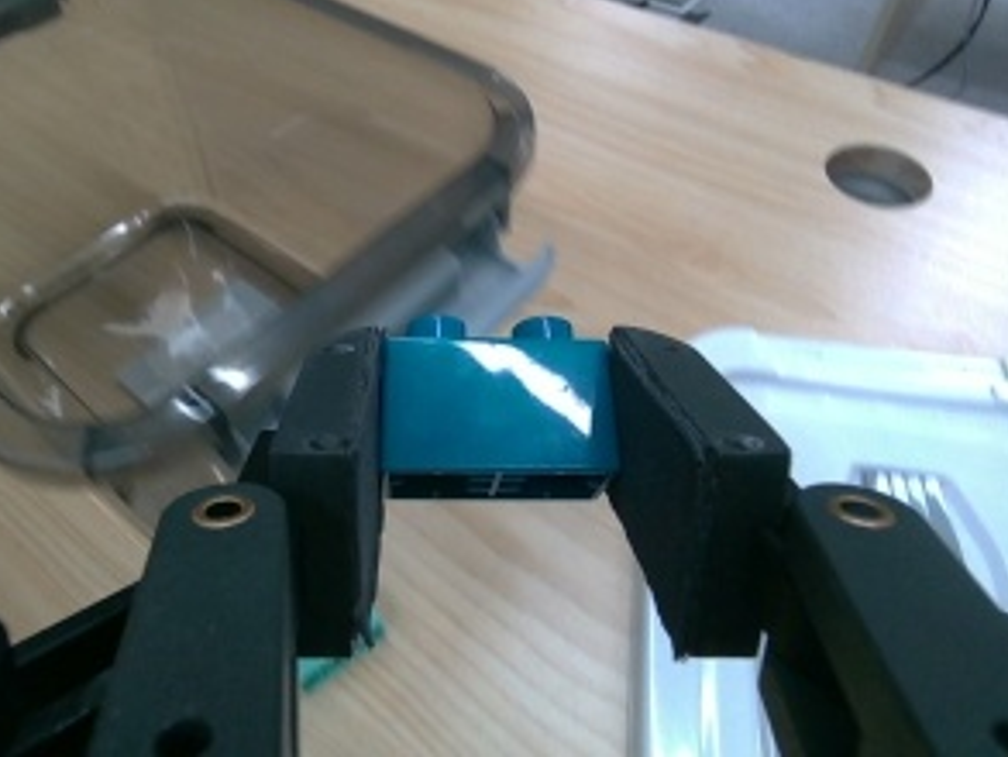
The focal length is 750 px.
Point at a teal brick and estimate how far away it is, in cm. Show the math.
Position in the image: (497, 414)
Edge pixels: (498, 342), (498, 497)
Apparent size = 497 − 342 = 155 px
Actual size ≈ 2.2 cm
Depth = focal length × actual size / apparent size = 750 × 2.2 / 155 = 10.6 cm
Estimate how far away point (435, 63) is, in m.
0.222
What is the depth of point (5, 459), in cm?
14.2
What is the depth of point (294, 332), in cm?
16.0
